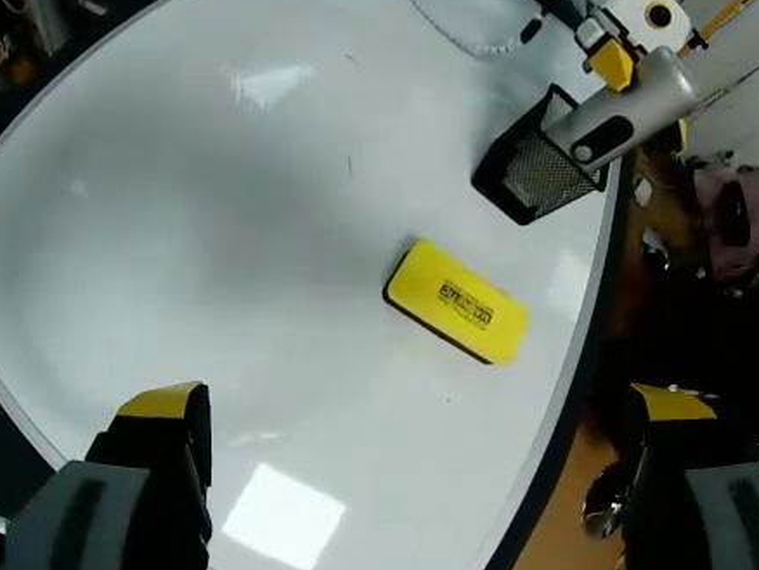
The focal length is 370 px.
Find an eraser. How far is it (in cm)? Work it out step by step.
Location: (458, 302)
Opposite edges: (439, 337), (479, 276)
Apparent span = √((479 − 439)² + (337 − 276)²) = 73 px
True span ≈ 5.5 cm
Distance from the camera = focal length × true span ÷ apparent span = 370 × 5.5 ÷ 73 = 27.9 cm
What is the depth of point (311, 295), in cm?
24.6
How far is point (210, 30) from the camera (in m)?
0.287
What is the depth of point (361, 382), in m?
0.238
